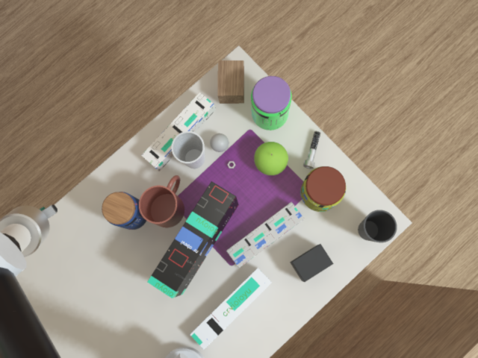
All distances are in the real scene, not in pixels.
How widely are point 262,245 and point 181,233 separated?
19.2 centimetres

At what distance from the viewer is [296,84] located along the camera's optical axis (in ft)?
6.97

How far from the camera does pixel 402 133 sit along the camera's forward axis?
207.1cm

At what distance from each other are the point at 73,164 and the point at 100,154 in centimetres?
11.9

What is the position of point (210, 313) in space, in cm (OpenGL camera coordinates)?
(-5.9, -28.6, -106.4)

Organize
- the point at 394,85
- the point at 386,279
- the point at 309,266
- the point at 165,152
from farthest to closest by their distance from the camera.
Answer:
1. the point at 394,85
2. the point at 386,279
3. the point at 165,152
4. the point at 309,266

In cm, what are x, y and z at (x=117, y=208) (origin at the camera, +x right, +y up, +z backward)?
(-24.5, -6.0, -101.3)

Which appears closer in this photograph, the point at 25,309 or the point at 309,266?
the point at 25,309

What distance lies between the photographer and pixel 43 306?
3.656 feet

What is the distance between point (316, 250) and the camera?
1044 millimetres

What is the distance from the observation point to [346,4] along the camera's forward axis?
2.18m

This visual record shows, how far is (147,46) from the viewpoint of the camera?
2.18m

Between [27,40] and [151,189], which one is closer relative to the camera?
[151,189]

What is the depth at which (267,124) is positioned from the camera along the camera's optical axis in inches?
43.69

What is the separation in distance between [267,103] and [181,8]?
53.03 inches

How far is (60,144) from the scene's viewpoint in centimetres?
211.8

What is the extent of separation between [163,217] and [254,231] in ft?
0.69
